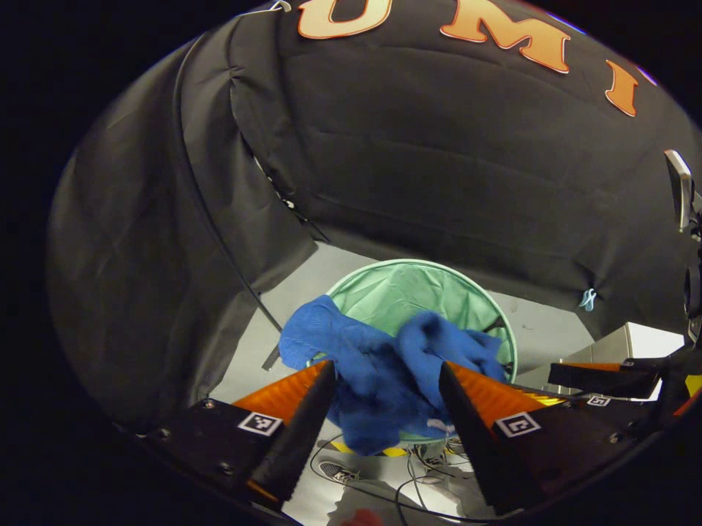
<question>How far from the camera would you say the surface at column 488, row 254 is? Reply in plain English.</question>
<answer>The camera sees the surface at column 488, row 254 at a depth of 697 mm.</answer>
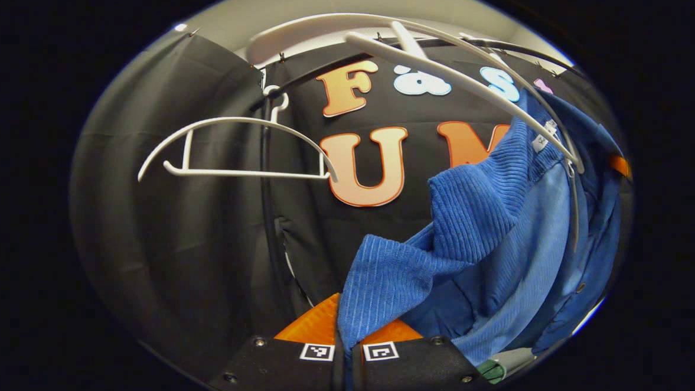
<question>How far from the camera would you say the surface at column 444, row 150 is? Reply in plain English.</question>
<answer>The camera sees the surface at column 444, row 150 at a depth of 567 mm.</answer>
